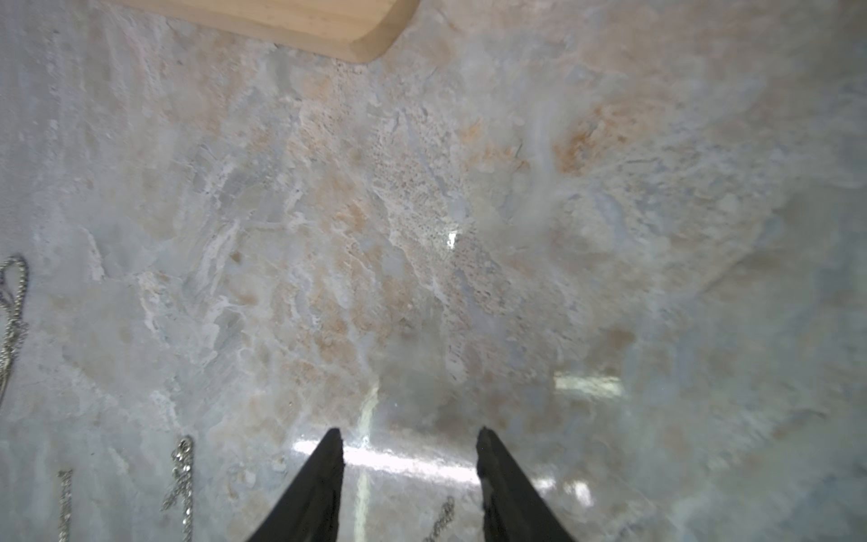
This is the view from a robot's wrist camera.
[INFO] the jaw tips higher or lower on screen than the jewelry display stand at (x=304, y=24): lower
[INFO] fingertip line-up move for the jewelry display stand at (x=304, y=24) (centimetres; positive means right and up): (-4.0, +11.3)
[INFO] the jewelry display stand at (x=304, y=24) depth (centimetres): 10.8
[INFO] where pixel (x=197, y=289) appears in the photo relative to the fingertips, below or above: above
